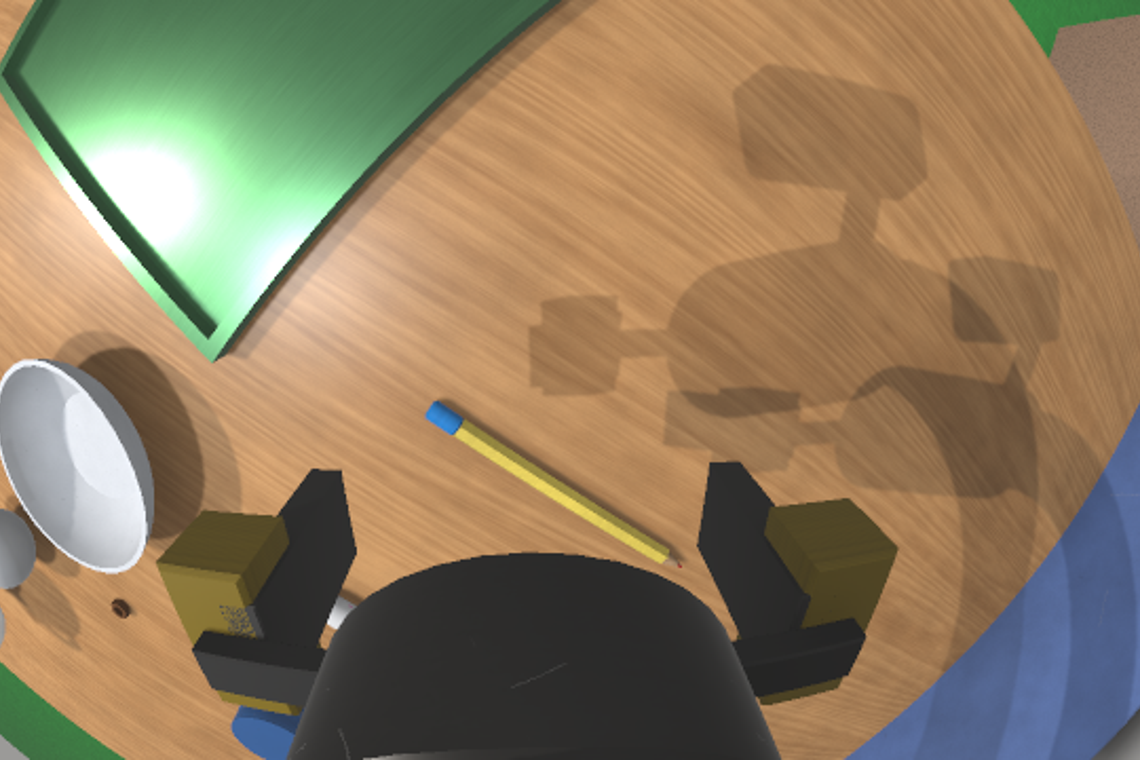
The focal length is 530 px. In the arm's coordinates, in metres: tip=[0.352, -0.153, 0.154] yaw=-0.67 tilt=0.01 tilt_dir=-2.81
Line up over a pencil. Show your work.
Pencil: at (545, 482)
Going straight down, the gripper lands at: (525, 377)
Offset right in the picture ~ 0.007 m
Offset up in the picture ~ -0.044 m
Picture right, in the arm's axes = (cos(yaw), sin(yaw)) = (cos(-0.67), sin(-0.67)) = (0.784, -0.621)
Picture up, in the arm's axes = (-sin(yaw), cos(yaw)) = (0.621, 0.784)
Move = offset right * picture right + offset up * picture up = 0.007 * (0.784, -0.621) + (-0.044) * (0.621, 0.784) = (-0.022, -0.039) m
Goal = tip + move = (0.352, -0.153) + (-0.022, -0.039) = (0.330, -0.192) m
Length of the move = sqrt((-0.022)**2 + (-0.039)**2) = 0.045 m
Lined up before the move (within 0.02 m)? 0.045 >= 0.02, so no
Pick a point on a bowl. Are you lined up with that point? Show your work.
Bowl: at (74, 463)
Going straight down, the gripper lands at: (525, 377)
Offset right in the picture ~ -0.265 m
Offset up in the picture ~ -0.047 m
Picture right, in the arm's axes = (cos(yaw), sin(yaw)) = (cos(-0.67), sin(-0.67)) = (0.784, -0.621)
Picture up, in the arm's axes = (-sin(yaw), cos(yaw)) = (0.621, 0.784)
Move = offset right * picture right + offset up * picture up = -0.265 * (0.784, -0.621) + (-0.047) * (0.621, 0.784) = (-0.237, 0.128) m
Goal = tip + move = (0.352, -0.153) + (-0.237, 0.128) = (0.115, -0.025) m
Length of the move = sqrt((-0.237)**2 + 0.128**2) = 0.269 m
Lined up (within 0.02 m)? 0.269 >= 0.02, so no
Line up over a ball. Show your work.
Ball: at (1, 547)
Going straight down, the gripper lands at: (525, 377)
Offset right in the picture ~ -0.345 m
Offset up in the picture ~ -0.097 m
Picture right, in the arm's axes = (cos(yaw), sin(yaw)) = (cos(-0.67), sin(-0.67)) = (0.784, -0.621)
Picture up, in the arm's axes = (-sin(yaw), cos(yaw)) = (0.621, 0.784)
Move = offset right * picture right + offset up * picture up = -0.345 * (0.784, -0.621) + (-0.097) * (0.621, 0.784) = (-0.331, 0.138) m
Goal = tip + move = (0.352, -0.153) + (-0.331, 0.138) = (0.021, -0.015) m
Length of the move = sqrt((-0.331)**2 + 0.138**2) = 0.359 m
Lined up before the move (within 0.02 m)? 0.359 >= 0.02, so no
